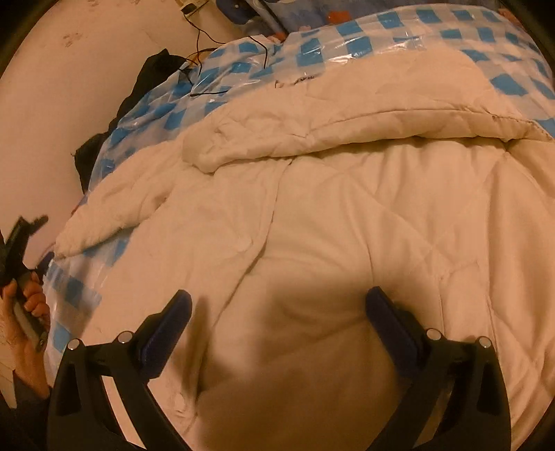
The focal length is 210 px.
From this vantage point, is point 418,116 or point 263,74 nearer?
point 418,116

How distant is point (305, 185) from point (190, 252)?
119mm

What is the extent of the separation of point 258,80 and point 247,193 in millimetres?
368

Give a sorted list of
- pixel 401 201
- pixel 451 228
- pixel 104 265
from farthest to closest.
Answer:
pixel 104 265 > pixel 401 201 > pixel 451 228

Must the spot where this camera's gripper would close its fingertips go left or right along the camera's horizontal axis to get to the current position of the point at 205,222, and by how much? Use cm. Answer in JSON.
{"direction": "left", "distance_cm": 7.3}

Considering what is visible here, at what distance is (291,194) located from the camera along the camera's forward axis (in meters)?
0.16

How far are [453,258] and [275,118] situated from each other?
0.924 feet

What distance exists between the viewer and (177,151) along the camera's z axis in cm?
37.2

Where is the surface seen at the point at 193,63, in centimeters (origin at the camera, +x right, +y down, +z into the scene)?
(-26.0, -51.5, 45.5)

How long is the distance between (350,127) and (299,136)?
0.06m

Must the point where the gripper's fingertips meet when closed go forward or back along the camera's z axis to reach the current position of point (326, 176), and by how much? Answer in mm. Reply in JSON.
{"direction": "forward", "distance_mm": 31}

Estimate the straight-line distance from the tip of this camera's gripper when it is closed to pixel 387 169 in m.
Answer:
0.11

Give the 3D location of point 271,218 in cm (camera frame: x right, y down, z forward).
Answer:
(-0.5, -1.1, 15.7)

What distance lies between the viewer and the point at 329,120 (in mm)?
196

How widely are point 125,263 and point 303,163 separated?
286 millimetres

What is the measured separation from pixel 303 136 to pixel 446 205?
16.7cm

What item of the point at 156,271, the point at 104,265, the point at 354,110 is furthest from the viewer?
the point at 104,265

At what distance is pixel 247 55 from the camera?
1.459 ft

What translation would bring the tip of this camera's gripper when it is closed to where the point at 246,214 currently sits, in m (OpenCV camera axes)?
(-0.028, -0.051, 0.045)

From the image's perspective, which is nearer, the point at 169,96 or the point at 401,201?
the point at 401,201

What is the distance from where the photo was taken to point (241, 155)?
0.25 meters

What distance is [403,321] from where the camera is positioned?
0.07 m

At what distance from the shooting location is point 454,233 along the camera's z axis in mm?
82

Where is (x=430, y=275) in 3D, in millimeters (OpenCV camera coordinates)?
(72, 20, 81)

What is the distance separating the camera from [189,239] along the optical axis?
0.658ft

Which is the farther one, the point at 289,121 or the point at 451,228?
the point at 289,121

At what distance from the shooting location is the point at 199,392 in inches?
4.16
